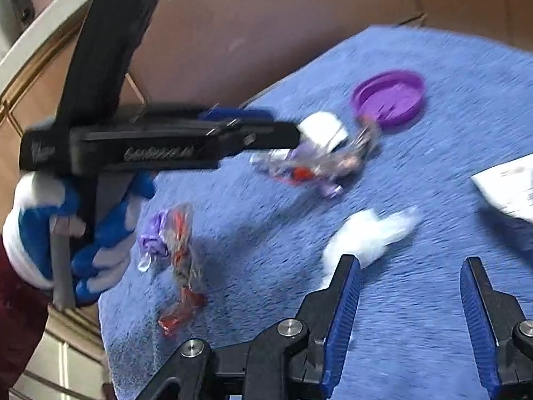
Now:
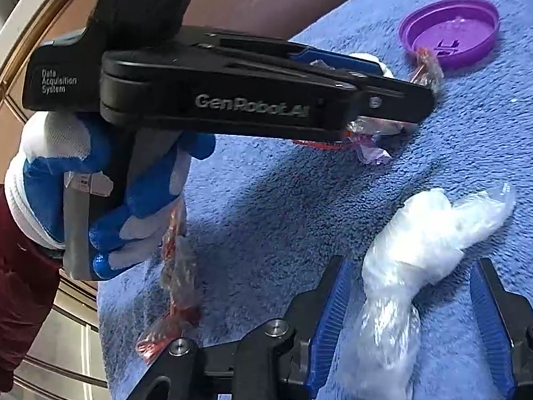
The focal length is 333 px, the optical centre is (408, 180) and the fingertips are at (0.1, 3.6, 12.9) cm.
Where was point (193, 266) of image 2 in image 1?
[200, 266]
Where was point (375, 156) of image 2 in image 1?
[332, 190]
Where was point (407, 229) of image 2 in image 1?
[348, 234]
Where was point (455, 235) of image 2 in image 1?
[379, 237]
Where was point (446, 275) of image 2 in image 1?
[371, 263]
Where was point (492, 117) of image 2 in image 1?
[413, 163]
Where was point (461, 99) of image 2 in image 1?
[393, 151]
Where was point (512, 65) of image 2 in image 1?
[432, 124]
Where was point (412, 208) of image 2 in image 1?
[352, 222]
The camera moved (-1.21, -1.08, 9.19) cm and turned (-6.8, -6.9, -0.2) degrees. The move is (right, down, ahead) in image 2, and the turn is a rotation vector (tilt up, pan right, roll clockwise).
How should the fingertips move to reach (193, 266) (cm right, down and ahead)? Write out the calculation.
In image 1: (200, 266)
Lens distortion: too large to triangulate
Estimated depth ≈ 17.3 cm
Right of the camera ≈ -13.6 cm
Down from the camera ≈ 5.4 cm
From the fingertips = (right, down, depth) − fingertips = (-13.6, 5.4, 17.3) − (0.1, 3.6, 12.9) = (-13.7, 1.8, 4.4) cm
Is that point where the fingertips would close? no
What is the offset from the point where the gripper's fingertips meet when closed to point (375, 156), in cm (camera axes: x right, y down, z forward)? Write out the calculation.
In image 1: (332, 190)
Lens distortion: small
With the camera's turn undone = (332, 190) rotated by (6.8, 6.9, 0.2) degrees = (373, 150)
Parallax in y = 150 − 156 = -6 px, too small to triangulate
Estimated depth ≈ 19.4 cm
Right of the camera = (x − centre x) × depth / focal length = (375 − 408) × 19.4 / 333 = -1.9 cm
Down from the camera = (y − centre y) × depth / focal length = (156 − 180) × 19.4 / 333 = -1.4 cm
From the fingertips = (right, down, depth) − fingertips = (-1.9, -1.4, 19.4) − (0.1, 3.6, 12.9) = (-2.0, -5.0, 6.5) cm
Is that point where the fingertips would close? no
